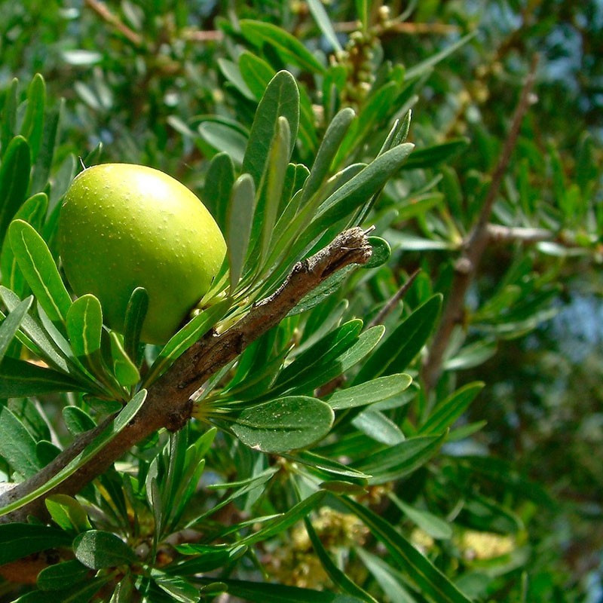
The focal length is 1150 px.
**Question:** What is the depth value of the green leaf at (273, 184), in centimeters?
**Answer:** Roughly 17.8 cm.

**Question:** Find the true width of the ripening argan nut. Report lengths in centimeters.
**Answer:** Roughly 2.7 cm.

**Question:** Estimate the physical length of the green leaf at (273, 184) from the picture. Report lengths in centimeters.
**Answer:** Roughly 2.3 cm.

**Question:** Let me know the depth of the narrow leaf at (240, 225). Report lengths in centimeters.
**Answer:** Roughly 17.5 cm.

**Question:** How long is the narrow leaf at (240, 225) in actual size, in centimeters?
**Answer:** Roughly 1.8 cm.

